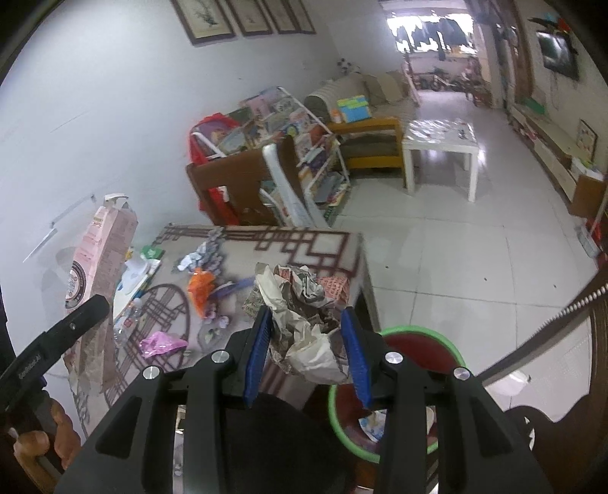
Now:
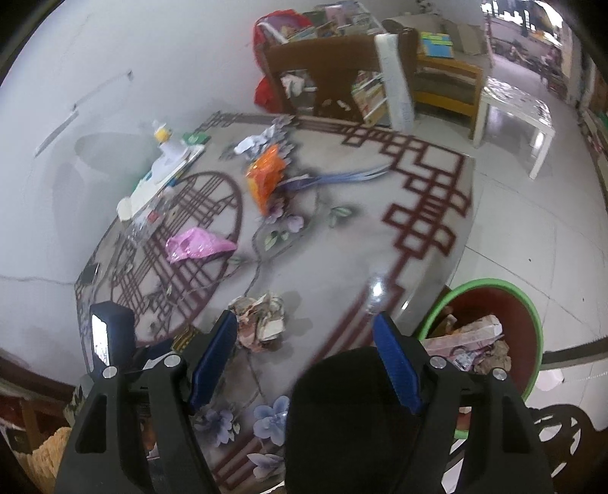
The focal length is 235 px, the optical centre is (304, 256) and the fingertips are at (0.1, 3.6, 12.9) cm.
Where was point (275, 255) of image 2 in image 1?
[212, 346]
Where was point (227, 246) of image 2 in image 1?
[181, 343]
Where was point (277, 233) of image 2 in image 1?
[212, 330]
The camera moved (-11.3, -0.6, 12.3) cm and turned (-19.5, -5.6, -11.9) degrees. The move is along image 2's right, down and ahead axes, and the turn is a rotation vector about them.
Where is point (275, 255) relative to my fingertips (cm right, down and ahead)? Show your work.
Same point in image 1: (212, 346)
Lens distortion: too large to triangulate
Depth by eye ≈ 33.4 cm
Right of the camera = (x - centre x) * depth / focal length = (275 - 304) * 33.4 / 235 = -4.1 cm
Down from the camera = (y - centre y) * depth / focal length = (255 - 256) * 33.4 / 235 = -0.1 cm
From the fingertips = (right, down, depth) - fingertips = (-4.1, -0.1, 33.4) - (0.1, 3.6, 12.9) = (-4.2, -3.7, 20.5) cm
Between the fingers? no
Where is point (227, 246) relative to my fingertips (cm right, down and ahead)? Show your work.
Same point in image 1: (181, 343)
Lens distortion: too large to triangulate
Depth by eye ≈ 35.2 cm
Right of the camera ≈ -12.0 cm
Down from the camera ≈ -1.6 cm
From the fingertips = (right, down, depth) - fingertips = (-12.0, -1.6, 35.2) - (0.1, 3.6, 12.9) = (-12.1, -5.2, 22.3) cm
Between the fingers? no
